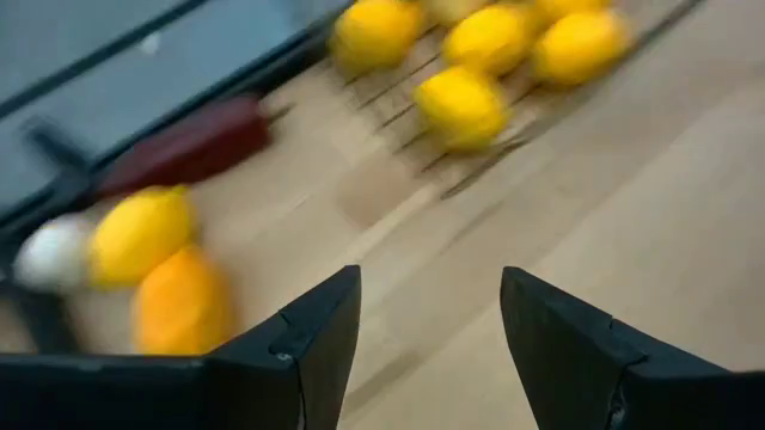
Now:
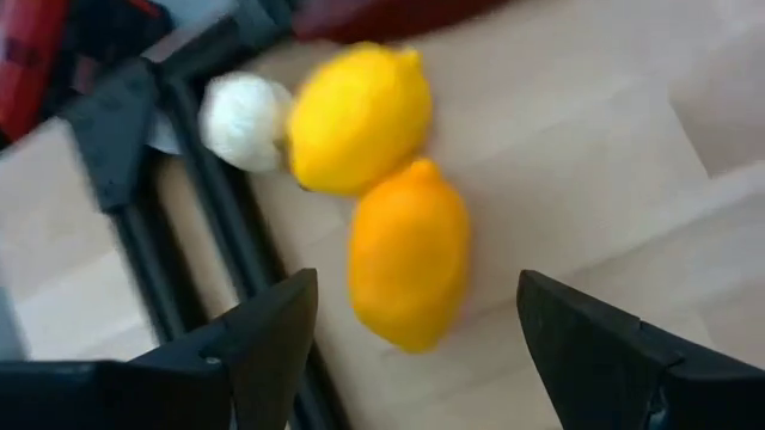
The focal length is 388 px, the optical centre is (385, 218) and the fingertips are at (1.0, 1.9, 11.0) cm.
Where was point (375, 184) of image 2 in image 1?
[153, 268]
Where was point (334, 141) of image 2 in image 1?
[121, 247]
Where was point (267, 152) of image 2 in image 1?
[73, 271]
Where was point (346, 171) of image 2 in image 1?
[131, 264]
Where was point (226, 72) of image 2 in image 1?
[42, 224]
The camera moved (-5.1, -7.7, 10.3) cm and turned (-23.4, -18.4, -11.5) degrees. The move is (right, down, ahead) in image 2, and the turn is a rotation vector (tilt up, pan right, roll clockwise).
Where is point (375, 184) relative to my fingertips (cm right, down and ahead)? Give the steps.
Same point in image 1: (153, 268)
Lens distortion: small
With the camera's turn undone = (153, 268) rotated by (23.4, 18.4, 11.5) degrees = (303, 77)
Parallax in y = 77 - 184 = -107 px
Pixels from centre = 77 - 218 = -141 px
Depth = (focal length * move down - pixels from centre * move ahead) / parallax = (388 * (-7.7) - (-141) * 10.3) / (-107) = (-2987.6 - (-1452.3)) / (-107) = -1535.3 / (-107) = 14.3 cm
Right of the camera = (x - centre x) * depth / focal length = (375 - 385) * 14.3 / 388 = -0.4 cm
Down from the camera = (y - centre y) * depth / focal length = (184 - 218) * 14.3 / 388 = -1.3 cm
Offset = (right, down, depth) - fingertips = (-0.4, -1.3, 14.3) - (1.0, 1.9, 11.0) = (-1.4, -3.2, 3.3) cm
Between the fingers? no
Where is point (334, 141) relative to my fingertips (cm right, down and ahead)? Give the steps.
Same point in image 1: (121, 247)
Lens distortion: small
With the camera's turn undone = (121, 247) rotated by (23.4, 18.4, 11.5) degrees = (278, 52)
Parallax in y = 52 - 141 = -89 px
Pixels from centre = 52 - 218 = -166 px
Depth = (focal length * move down - pixels from centre * move ahead) / parallax = (388 * (-7.7) - (-166) * 10.3) / (-89) = (-2987.6 - (-1709.8)) / (-89) = -1277.8 / (-89) = 14.4 cm
Right of the camera = (x - centre x) * depth / focal length = (334 - 385) * 14.4 / 388 = -1.9 cm
Down from the camera = (y - centre y) * depth / focal length = (141 - 218) * 14.4 / 388 = -2.9 cm
Offset = (right, down, depth) - fingertips = (-1.9, -2.9, 14.4) - (1.0, 1.9, 11.0) = (-2.9, -4.8, 3.4) cm
Between the fingers? no
